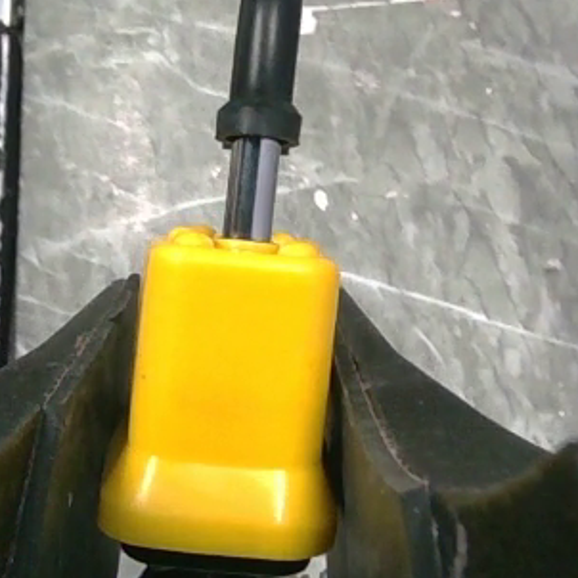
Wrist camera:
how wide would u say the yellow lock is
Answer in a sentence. The span of the yellow lock from edge to edge is 22 mm.
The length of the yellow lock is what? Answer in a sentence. The longest side of the yellow lock is approximately 35 mm.
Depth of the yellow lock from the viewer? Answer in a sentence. Looking through the camera, the yellow lock is about 92 mm away.
